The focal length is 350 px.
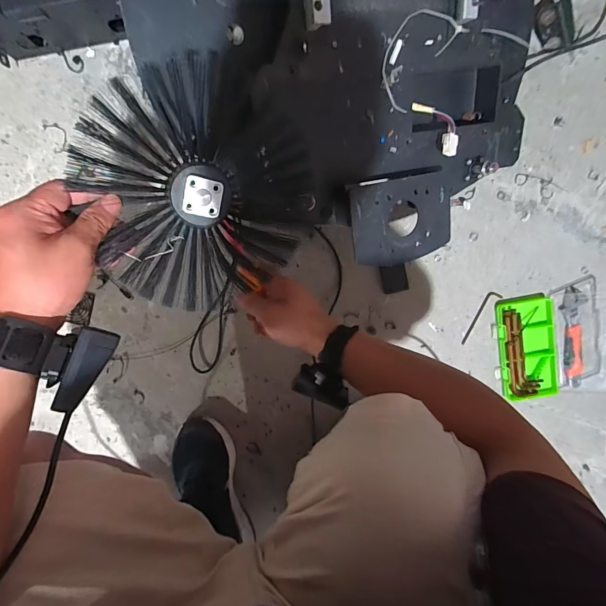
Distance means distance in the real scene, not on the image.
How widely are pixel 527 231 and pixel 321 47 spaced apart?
482mm

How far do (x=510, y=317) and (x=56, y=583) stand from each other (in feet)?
2.37

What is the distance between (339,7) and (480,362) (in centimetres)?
60.4

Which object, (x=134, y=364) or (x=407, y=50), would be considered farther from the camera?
(x=134, y=364)

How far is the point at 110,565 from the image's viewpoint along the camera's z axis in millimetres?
317

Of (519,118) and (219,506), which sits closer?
(519,118)

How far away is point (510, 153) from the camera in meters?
0.54

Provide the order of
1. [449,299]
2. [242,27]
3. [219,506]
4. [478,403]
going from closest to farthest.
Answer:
1. [478,403]
2. [242,27]
3. [219,506]
4. [449,299]

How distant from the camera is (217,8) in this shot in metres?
0.39

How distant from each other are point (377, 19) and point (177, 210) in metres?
0.33

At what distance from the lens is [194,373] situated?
25.27 inches

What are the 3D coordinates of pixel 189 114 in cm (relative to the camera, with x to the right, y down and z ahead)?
(-13.5, -22.5, 42.0)

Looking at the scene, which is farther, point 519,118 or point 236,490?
point 236,490

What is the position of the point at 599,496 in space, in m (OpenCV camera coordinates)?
(0.609, 0.397, 0.727)

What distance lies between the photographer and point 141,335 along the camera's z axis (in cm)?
63.3

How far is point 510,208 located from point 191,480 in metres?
0.73

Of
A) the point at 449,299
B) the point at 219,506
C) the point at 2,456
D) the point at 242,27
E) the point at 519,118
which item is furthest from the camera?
the point at 449,299

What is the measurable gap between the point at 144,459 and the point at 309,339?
463 millimetres

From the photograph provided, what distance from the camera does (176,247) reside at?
0.35 meters

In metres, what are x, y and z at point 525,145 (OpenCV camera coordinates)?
(0.394, -0.280, 0.627)

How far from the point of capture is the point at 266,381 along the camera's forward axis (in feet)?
2.16

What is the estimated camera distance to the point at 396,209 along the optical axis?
629 mm

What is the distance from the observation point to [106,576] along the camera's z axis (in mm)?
312
